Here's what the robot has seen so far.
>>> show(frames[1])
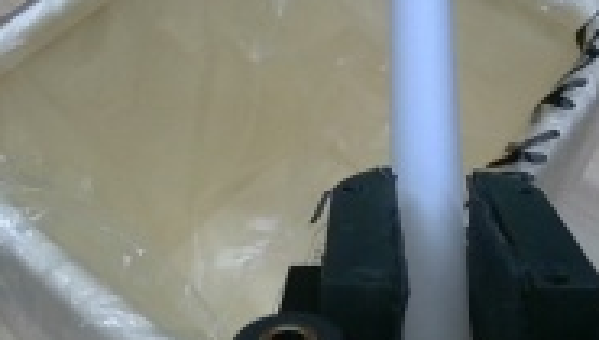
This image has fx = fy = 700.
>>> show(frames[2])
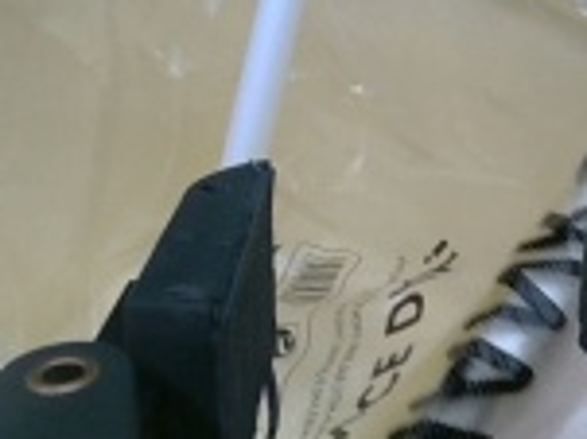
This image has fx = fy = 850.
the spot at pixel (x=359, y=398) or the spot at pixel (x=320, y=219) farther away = spot at pixel (x=320, y=219)
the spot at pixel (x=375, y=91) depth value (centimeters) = 23.5
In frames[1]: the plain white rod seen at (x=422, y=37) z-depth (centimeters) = 12.1
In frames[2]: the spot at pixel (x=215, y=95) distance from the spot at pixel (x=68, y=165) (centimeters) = 4.9
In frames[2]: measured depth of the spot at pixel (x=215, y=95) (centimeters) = 25.3
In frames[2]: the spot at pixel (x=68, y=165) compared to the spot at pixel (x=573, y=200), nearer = spot at pixel (x=573, y=200)
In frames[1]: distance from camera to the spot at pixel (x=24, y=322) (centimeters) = 17.9
